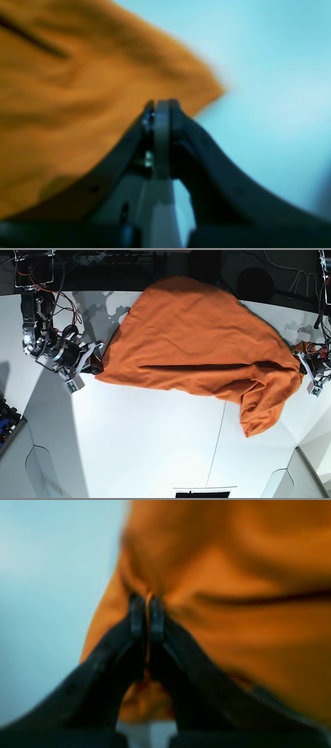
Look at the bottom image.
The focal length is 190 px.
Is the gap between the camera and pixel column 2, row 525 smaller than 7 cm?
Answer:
No
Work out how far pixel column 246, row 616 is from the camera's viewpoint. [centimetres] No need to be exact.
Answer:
12 cm
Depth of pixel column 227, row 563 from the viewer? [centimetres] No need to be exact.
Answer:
12 cm
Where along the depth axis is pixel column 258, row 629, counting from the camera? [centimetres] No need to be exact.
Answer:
12 cm
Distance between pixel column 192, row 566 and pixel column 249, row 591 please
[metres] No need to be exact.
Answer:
0.04 m
